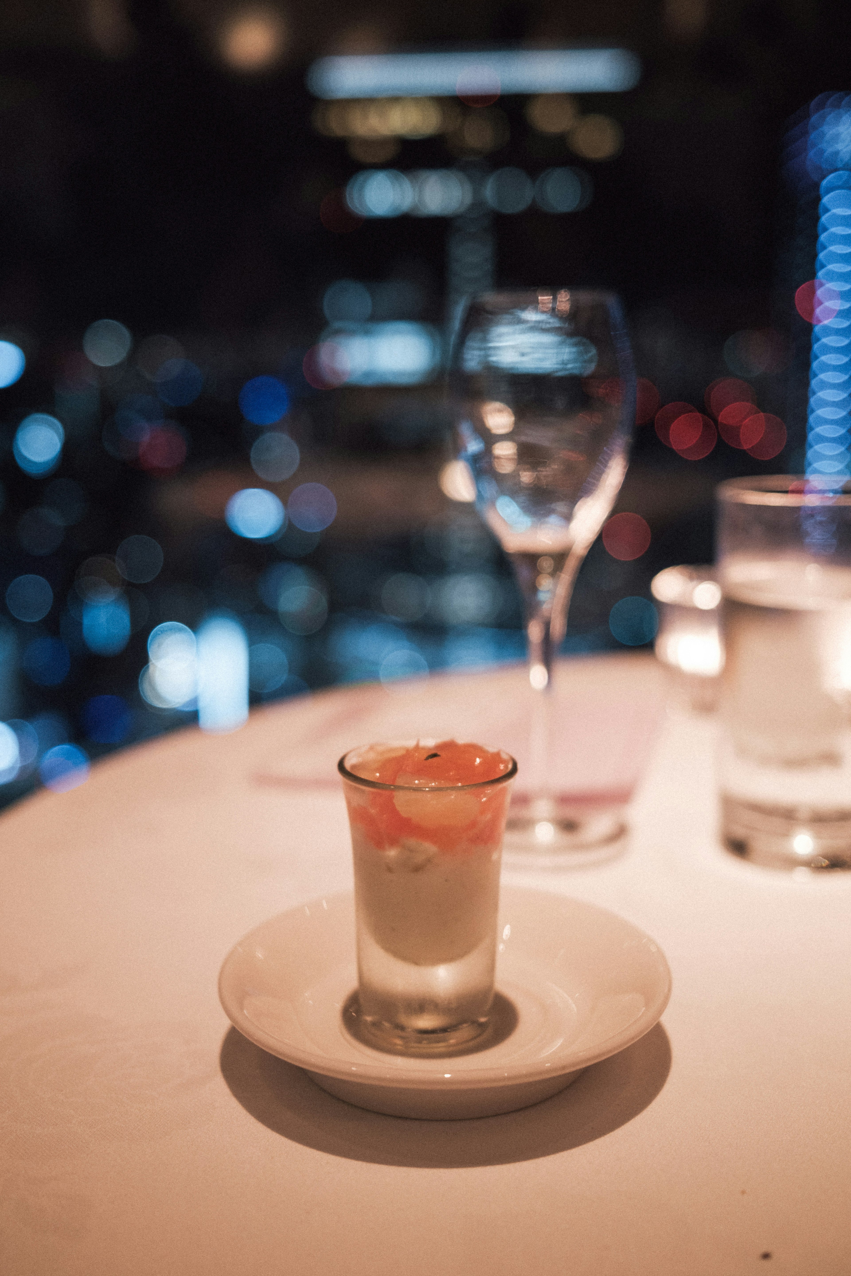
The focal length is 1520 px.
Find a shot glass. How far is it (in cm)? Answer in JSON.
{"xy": [425, 906], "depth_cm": 40.0}
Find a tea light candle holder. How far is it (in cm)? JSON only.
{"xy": [690, 633], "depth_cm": 68.8}
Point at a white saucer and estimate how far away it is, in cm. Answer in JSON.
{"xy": [536, 971], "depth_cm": 42.3}
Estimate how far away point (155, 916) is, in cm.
48.0
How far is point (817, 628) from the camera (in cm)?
50.9
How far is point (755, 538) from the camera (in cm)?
51.4
